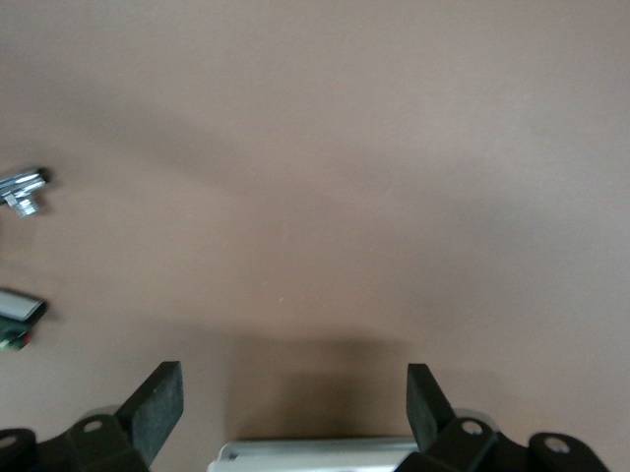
Quick one: pixel (x=316, y=22) nearer the lens than pixel (x=130, y=261)? Return a boolean.
True
What is the distance between the camera and pixel (x=415, y=79) in cm?
32.4
camera to pixel (x=312, y=262) distance pls
(Unit: cm)
39.2
What is the distance between the camera and pixel (x=292, y=212) in cm?
36.9
